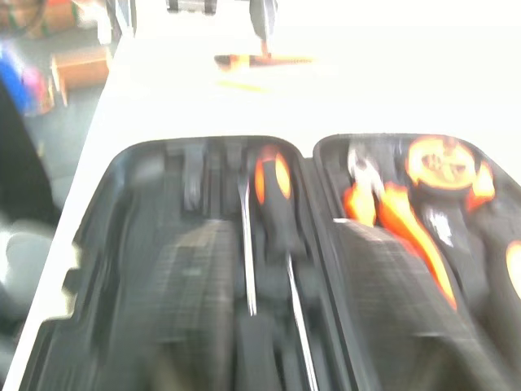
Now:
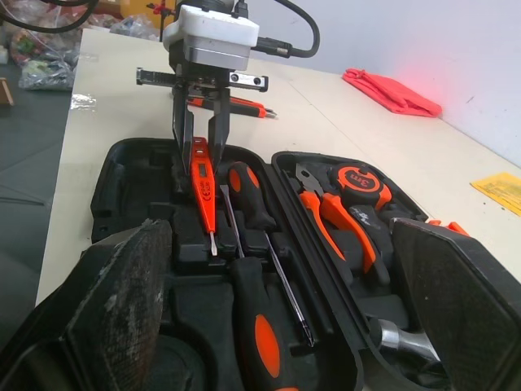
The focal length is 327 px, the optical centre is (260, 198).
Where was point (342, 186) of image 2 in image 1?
[414, 181]
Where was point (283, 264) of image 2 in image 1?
[309, 317]
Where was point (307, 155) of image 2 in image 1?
[366, 136]
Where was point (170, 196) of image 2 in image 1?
[179, 215]
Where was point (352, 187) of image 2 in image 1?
[429, 183]
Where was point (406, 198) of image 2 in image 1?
[520, 192]
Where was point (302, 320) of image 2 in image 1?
out of view
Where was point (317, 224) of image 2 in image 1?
hidden
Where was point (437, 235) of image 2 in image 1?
on the gripper
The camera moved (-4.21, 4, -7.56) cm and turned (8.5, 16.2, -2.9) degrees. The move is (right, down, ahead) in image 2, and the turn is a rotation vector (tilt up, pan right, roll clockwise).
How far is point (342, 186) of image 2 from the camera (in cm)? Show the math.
In image 1: (414, 181)
Lens distortion: small
With the camera's turn undone = (414, 181) rotated by (-8.5, -16.2, 2.9) degrees = (312, 234)
Disparity in y = 234 - 186 = 48 px
Pixels from centre = 234 - 198 = 36 px
Depth = (focal length * move down - pixels from centre * move ahead) / disparity = (327 * 4 - 36 * (-7.56)) / 48 = (1308 - (-272.16)) / 48 = 1580.16 / 48 = 32.9 cm
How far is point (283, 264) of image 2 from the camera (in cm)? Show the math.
In image 1: (309, 317)
Lens distortion: small
With the camera's turn undone = (309, 317) rotated by (-8.5, -16.2, 2.9) degrees = (208, 376)
Disparity in y = 376 - 264 = 112 px
Pixels from centre = 376 - 198 = 178 px
Depth = (focal length * move down - pixels from centre * move ahead) / disparity = (327 * 4 - 178 * (-7.56)) / 112 = (1308 - (-1345.68)) / 112 = 2653.68 / 112 = 23.7 cm
